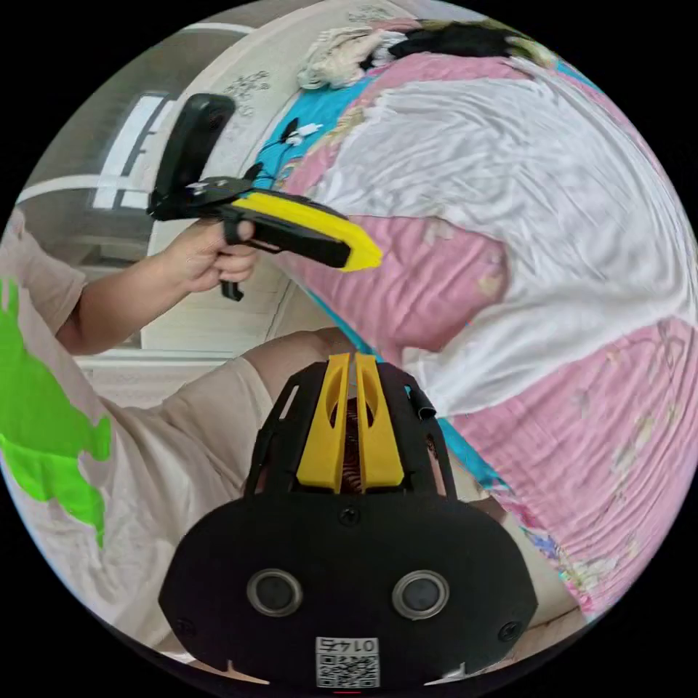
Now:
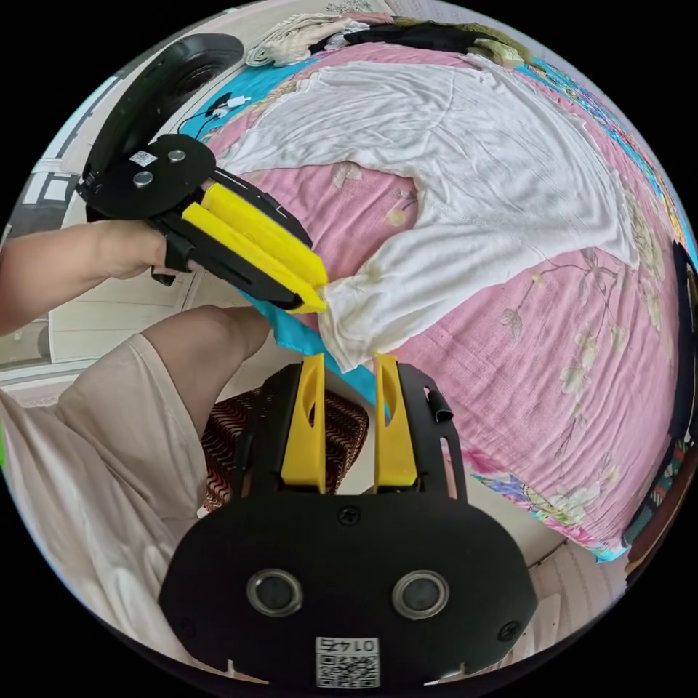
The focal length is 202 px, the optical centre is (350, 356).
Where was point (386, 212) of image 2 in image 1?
[477, 278]
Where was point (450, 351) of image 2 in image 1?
[522, 421]
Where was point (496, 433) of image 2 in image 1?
[544, 497]
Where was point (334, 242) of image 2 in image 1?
[428, 305]
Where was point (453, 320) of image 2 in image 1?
[530, 395]
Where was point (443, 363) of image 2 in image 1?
[513, 431]
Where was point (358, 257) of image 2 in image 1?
[452, 323]
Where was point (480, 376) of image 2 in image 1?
[542, 448]
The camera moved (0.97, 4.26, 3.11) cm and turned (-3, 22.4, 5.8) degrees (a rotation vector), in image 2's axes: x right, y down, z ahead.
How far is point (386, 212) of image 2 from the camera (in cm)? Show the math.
Same point in image 1: (477, 278)
Lens distortion: too large to triangulate
Estimated depth ≈ 16.1 cm
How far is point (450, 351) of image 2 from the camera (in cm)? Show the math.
Same point in image 1: (522, 421)
Lens distortion: too large to triangulate
Estimated depth ≈ 16.1 cm
